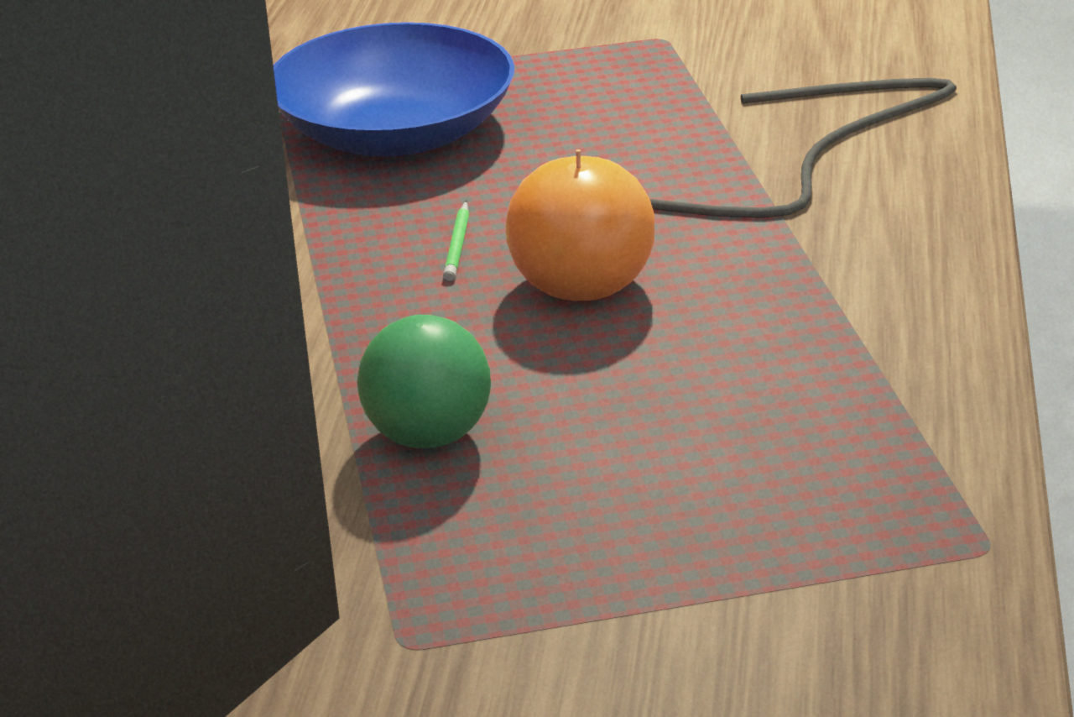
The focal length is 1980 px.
[request] What's the range from the camera to the ball at 424,381? Use mm. Just the number.
[reply] 956
[request] I need to know which is nearer the camera, pixel 442,592 or the pen at 456,243.
[reply] pixel 442,592
[request] Along the viewing direction, how far away is the bowl at 392,86? Use mm. Just the number.
[reply] 1333
[request] Can you tell if pixel 237,714 is closer to the camera than pixel 50,189?
[reply] No
[request] Tell me if pixel 362,400 is farther away than pixel 59,624.
[reply] Yes
[request] Please tell me the depth of pixel 528,428 as seen from the camera. Use mm. Just the number.
[reply] 1011
[request] Tell me the distance from the viewpoint to pixel 198,191. Use mm. Just the number.
[reply] 611
